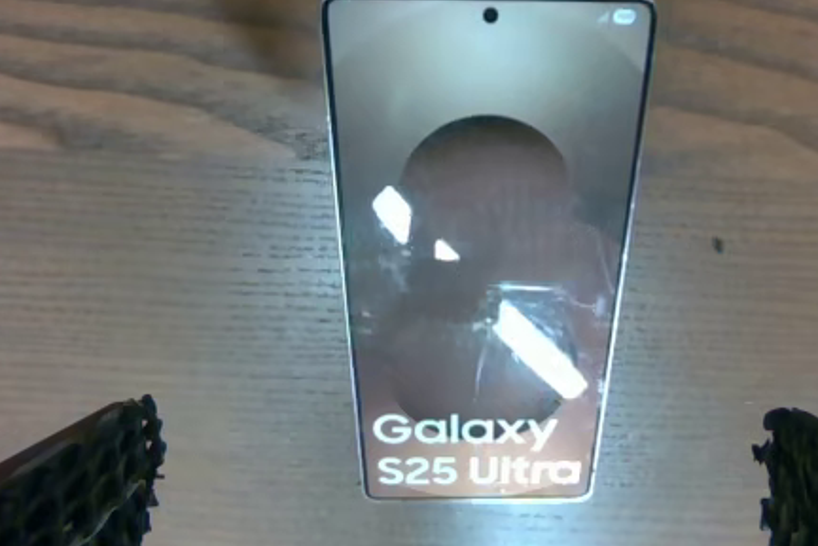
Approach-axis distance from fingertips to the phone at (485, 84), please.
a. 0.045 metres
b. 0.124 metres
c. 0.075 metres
c
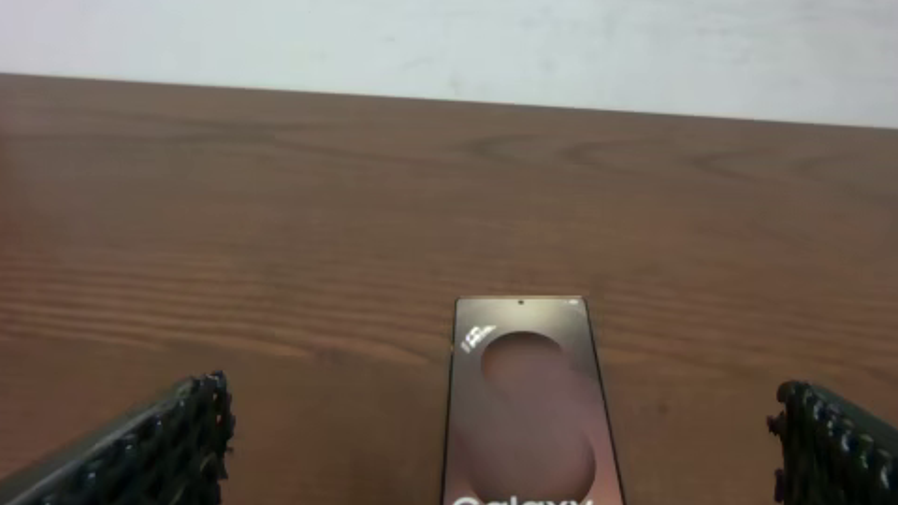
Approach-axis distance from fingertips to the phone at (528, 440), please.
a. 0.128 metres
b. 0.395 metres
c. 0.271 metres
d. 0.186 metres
a
